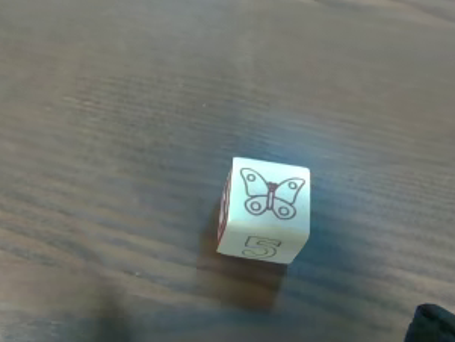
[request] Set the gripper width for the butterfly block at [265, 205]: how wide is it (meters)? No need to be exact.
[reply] 0.03 meters
